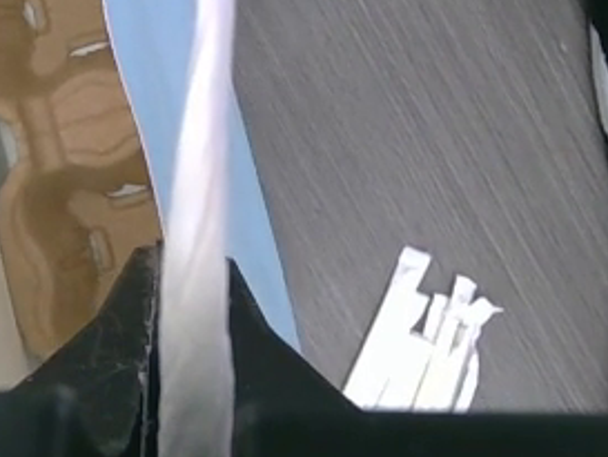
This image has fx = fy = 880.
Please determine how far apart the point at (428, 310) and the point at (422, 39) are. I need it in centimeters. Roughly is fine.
14
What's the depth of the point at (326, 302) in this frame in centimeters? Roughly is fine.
44
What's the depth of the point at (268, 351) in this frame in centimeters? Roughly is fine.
10
